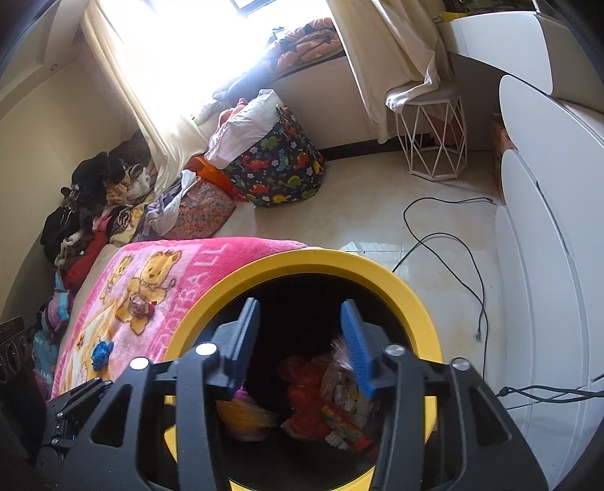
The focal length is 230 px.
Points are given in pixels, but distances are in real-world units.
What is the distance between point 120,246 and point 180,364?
1804 millimetres

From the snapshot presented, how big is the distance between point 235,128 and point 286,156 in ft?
0.975

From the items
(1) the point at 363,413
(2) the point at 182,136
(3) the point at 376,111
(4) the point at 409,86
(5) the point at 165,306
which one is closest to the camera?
(1) the point at 363,413

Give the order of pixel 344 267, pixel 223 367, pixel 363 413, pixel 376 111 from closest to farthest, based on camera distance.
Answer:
pixel 223 367, pixel 344 267, pixel 363 413, pixel 376 111

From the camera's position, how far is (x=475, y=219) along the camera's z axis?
0.718 m

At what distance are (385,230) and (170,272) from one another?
799mm

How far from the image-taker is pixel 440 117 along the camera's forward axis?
2.430 feet

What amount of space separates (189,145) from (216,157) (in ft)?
2.412

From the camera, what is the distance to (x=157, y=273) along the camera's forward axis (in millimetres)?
438

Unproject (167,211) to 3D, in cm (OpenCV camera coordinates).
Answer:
(-82.0, -22.5, 125.6)

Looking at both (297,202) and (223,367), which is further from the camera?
(297,202)

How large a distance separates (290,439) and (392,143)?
139.1 centimetres

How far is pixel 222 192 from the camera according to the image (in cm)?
159.8

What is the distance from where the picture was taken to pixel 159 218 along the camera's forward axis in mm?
1263

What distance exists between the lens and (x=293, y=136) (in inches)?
43.81

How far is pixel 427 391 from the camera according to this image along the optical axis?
0.205 ft

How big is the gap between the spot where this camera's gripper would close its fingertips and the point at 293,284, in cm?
13.6

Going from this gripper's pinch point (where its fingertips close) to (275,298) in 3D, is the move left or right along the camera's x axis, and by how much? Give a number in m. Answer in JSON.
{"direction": "left", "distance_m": 0.032}

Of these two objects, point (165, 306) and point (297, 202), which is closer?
point (165, 306)

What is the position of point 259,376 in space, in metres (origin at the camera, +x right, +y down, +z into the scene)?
(-0.063, 0.198, 0.315)

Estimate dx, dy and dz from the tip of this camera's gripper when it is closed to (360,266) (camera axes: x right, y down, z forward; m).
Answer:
(0.057, -0.018, 0.090)

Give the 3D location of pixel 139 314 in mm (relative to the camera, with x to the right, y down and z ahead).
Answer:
(-330, 136, 376)

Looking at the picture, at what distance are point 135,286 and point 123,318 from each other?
0.083 m

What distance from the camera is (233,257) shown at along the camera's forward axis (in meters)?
0.371

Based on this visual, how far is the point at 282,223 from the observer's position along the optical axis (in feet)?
4.128

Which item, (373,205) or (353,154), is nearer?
(373,205)

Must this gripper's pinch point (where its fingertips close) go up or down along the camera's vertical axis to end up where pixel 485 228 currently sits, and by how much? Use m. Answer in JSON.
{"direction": "up", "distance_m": 0.110}
